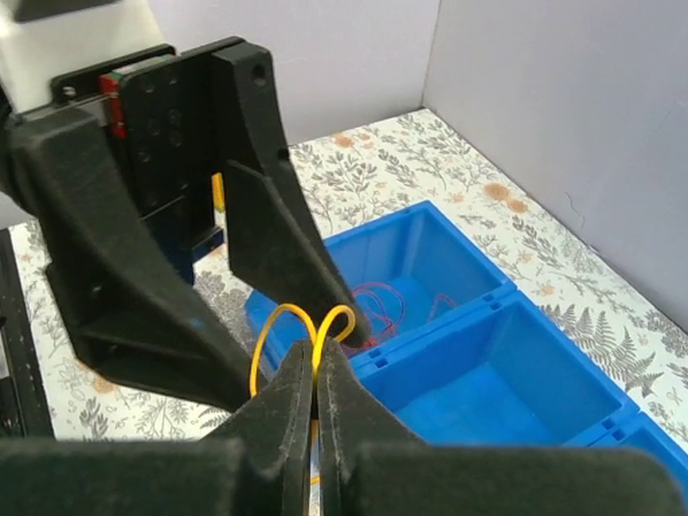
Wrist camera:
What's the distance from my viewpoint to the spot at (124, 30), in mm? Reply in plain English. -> The spot at (124, 30) has a depth from the camera of 174 mm.
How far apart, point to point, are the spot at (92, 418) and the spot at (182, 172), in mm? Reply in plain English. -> A straight line from the spot at (92, 418) to the spot at (182, 172) would be 430 mm long.
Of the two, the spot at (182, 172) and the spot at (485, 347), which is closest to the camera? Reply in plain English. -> Between the spot at (182, 172) and the spot at (485, 347), the one closer to the camera is the spot at (182, 172).
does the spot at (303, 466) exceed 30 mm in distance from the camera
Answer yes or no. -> Yes.
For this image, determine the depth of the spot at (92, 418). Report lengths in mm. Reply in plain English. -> The distance from the camera to the spot at (92, 418) is 523 mm.
